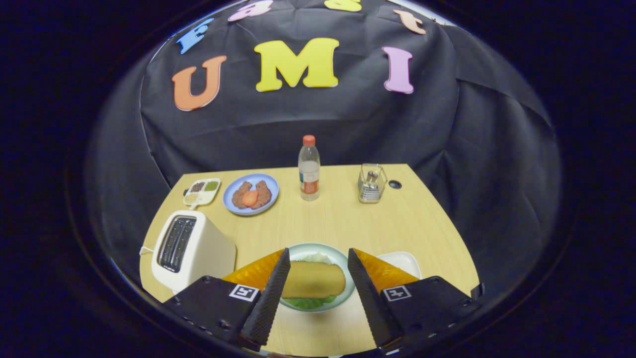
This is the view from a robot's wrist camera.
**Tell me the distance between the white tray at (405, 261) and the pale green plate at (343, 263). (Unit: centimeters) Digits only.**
16.3

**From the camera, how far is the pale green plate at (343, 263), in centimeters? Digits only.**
32.2

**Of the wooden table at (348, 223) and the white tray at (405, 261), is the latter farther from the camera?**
No

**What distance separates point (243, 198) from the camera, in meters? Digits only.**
0.484

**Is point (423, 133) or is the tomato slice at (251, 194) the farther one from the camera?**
point (423, 133)

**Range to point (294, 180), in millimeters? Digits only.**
613

